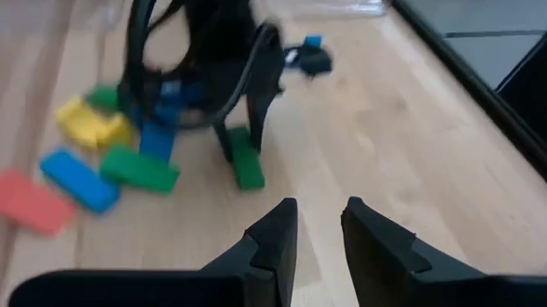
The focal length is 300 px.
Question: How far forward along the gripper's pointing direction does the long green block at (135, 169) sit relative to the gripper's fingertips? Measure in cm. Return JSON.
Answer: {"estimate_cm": 15.7}

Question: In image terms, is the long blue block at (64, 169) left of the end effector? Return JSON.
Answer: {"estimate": true}

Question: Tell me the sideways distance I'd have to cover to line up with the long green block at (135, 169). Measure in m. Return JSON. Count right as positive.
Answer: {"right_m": -0.157}

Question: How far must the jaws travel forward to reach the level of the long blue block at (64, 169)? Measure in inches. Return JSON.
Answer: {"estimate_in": 5.9}

